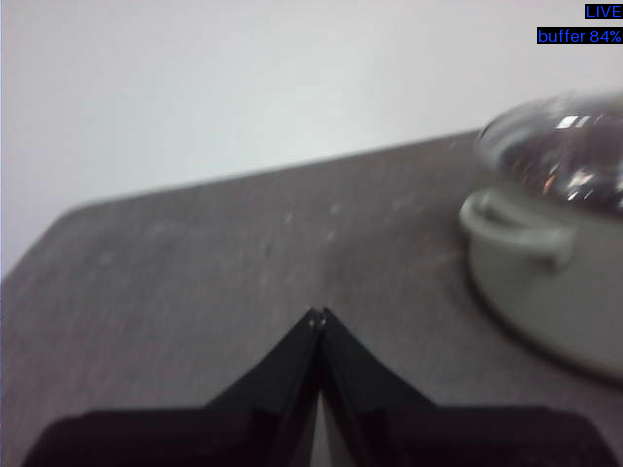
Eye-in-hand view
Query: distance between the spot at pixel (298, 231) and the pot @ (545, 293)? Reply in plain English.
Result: The distance from the spot at pixel (298, 231) to the pot @ (545, 293) is 33.3 centimeters.
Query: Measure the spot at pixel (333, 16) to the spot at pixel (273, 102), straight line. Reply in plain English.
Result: Measured in 3D, the distance from the spot at pixel (333, 16) to the spot at pixel (273, 102) is 15.9 centimeters.
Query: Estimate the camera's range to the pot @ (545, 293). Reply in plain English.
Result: The z-distance from the camera to the pot @ (545, 293) is 28.5 centimeters.
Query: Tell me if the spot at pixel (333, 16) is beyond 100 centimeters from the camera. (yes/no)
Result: No
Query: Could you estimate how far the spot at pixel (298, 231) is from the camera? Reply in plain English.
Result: The camera is separated from the spot at pixel (298, 231) by 56.7 centimeters.
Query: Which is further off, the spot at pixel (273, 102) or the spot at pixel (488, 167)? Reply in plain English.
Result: In this photo, of the spot at pixel (273, 102) and the spot at pixel (488, 167), the more distant one is the spot at pixel (273, 102).
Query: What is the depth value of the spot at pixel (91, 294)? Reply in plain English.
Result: The scene depth at the spot at pixel (91, 294) is 51.4 centimeters.
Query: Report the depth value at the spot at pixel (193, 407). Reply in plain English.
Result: The spot at pixel (193, 407) lies at roughly 34.6 centimeters from the camera.
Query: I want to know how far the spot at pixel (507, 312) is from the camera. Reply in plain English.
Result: The distance between the lens and the spot at pixel (507, 312) is 33.4 centimeters.
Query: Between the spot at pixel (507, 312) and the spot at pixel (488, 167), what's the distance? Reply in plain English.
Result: A string stretched from the spot at pixel (507, 312) to the spot at pixel (488, 167) would measure 11.0 centimeters.
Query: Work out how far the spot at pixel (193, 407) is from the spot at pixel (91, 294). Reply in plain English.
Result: The vector from the spot at pixel (193, 407) to the spot at pixel (91, 294) has a length of 24.4 centimeters.
